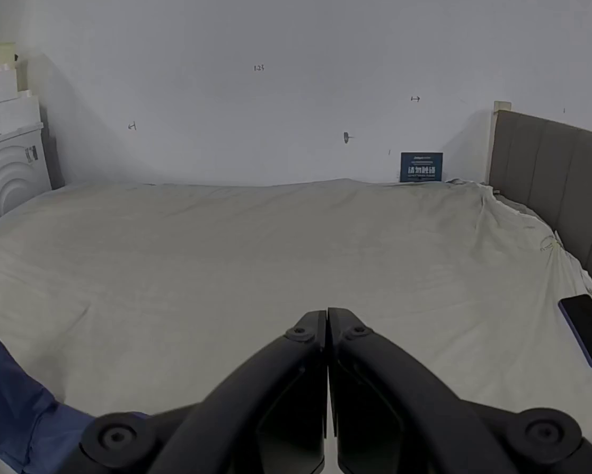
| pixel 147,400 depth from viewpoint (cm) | 37 |
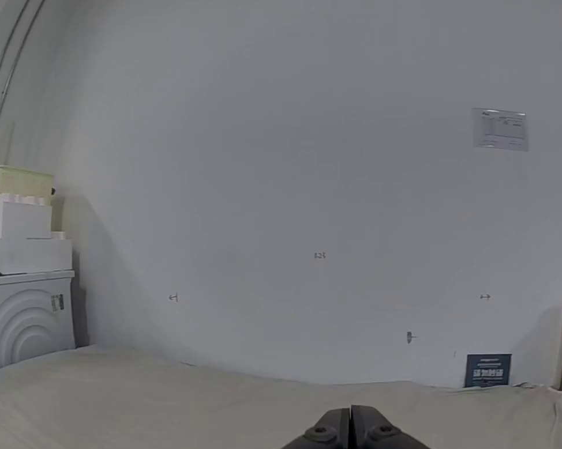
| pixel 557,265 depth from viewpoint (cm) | 84 |
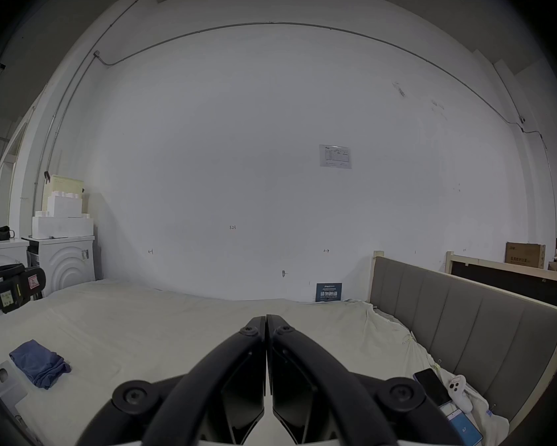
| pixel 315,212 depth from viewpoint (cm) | 119 |
